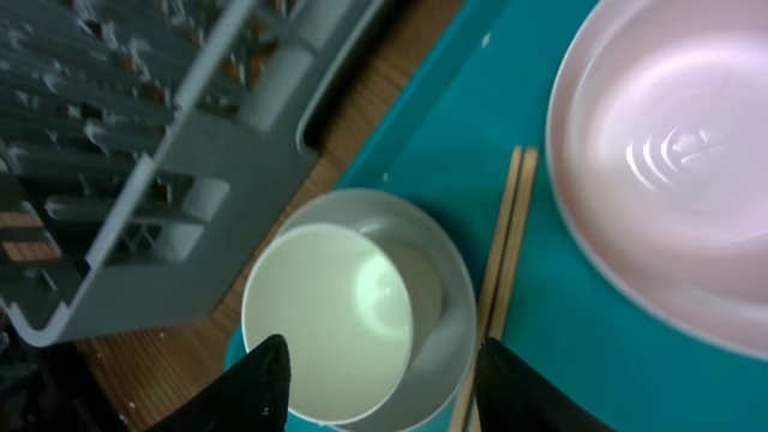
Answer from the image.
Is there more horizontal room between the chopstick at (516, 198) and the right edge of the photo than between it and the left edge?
no
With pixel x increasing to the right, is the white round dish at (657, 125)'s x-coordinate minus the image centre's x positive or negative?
positive
